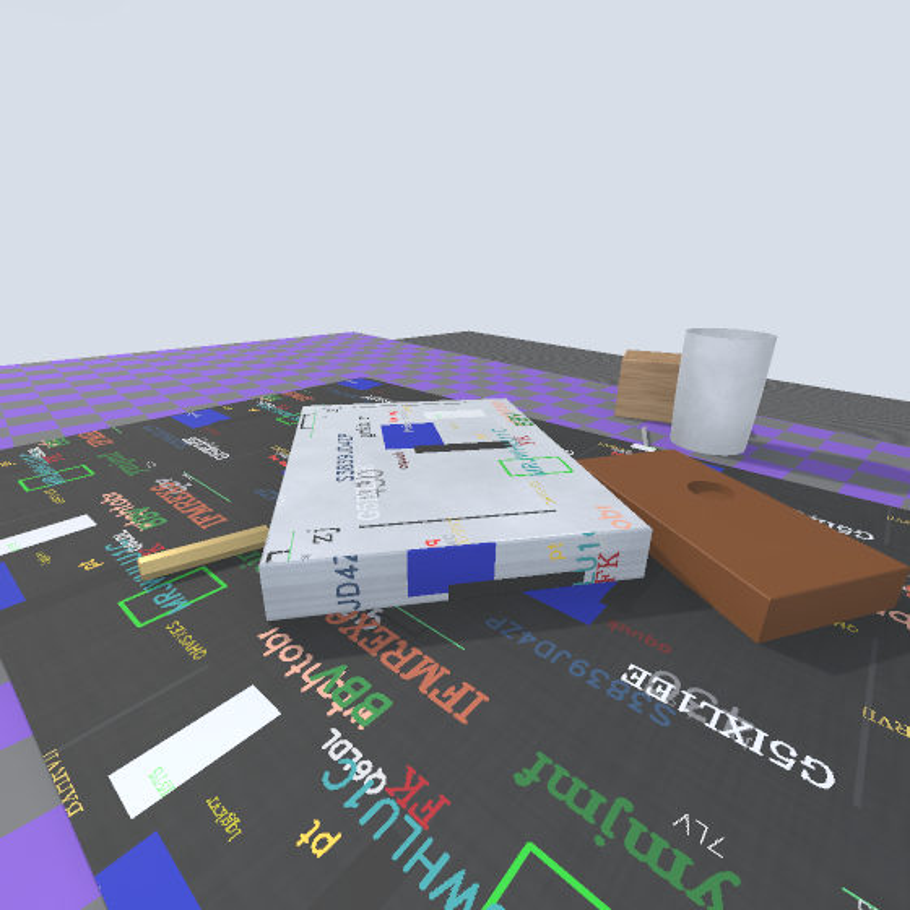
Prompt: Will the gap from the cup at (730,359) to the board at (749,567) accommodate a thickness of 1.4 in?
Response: Yes

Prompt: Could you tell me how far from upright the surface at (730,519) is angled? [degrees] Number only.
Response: 90

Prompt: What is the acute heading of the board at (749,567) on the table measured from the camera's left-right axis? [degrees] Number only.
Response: 72

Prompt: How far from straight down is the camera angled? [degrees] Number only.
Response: 68

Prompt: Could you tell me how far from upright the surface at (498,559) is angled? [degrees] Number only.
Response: 0

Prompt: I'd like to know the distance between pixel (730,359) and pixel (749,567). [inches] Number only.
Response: 7.2

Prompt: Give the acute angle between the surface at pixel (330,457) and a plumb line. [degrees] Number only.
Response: 90

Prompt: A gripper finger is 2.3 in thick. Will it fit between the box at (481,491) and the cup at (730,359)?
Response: Yes

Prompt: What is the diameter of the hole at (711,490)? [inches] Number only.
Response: 0.9

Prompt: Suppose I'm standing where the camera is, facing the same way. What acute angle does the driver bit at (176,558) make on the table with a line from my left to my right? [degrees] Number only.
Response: 34

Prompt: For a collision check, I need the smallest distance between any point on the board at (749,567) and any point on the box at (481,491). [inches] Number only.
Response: 0.2

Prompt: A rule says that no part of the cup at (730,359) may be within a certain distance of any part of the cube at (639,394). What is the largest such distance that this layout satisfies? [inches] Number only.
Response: 0.6

